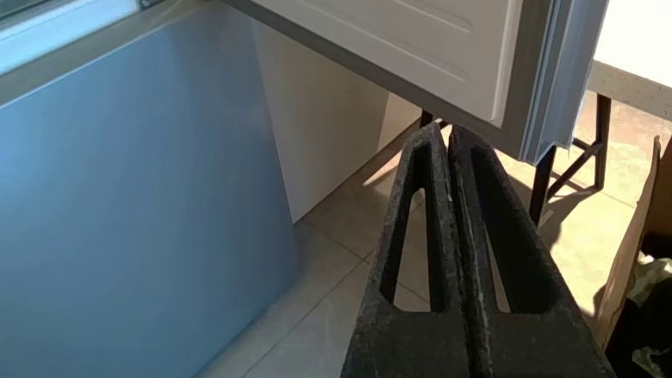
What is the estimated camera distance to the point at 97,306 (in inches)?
37.25

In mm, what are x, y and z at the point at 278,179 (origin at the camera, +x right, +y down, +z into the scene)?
(-116, -20, 1153)

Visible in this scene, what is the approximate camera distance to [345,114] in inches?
53.64

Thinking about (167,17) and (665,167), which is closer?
(167,17)

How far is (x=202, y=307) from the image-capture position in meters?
1.16

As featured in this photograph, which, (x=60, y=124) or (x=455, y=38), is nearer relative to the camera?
(x=455, y=38)

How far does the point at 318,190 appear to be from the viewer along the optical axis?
142.0 cm

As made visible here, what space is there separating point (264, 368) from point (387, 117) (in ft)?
2.31

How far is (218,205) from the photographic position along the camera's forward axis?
1048 mm

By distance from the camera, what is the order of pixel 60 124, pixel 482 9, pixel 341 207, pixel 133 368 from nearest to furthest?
pixel 482 9 < pixel 60 124 < pixel 133 368 < pixel 341 207

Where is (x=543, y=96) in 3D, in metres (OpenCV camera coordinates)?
(0.183, -0.082, 0.474)

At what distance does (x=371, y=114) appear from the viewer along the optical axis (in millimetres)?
1448

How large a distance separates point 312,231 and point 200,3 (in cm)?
78.7

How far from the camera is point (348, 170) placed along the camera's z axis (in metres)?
1.48

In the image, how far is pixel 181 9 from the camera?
0.83 metres

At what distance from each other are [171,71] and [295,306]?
0.70 meters

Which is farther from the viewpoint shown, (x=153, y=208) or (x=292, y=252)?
(x=292, y=252)

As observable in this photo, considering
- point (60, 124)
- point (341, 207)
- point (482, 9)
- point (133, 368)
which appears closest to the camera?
point (482, 9)

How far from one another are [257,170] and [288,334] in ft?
1.43

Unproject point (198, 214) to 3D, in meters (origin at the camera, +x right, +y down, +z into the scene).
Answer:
(-0.242, 0.045, 1.019)

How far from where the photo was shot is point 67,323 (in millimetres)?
915

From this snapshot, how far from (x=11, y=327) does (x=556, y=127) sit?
78.6 cm

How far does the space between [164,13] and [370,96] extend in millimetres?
662
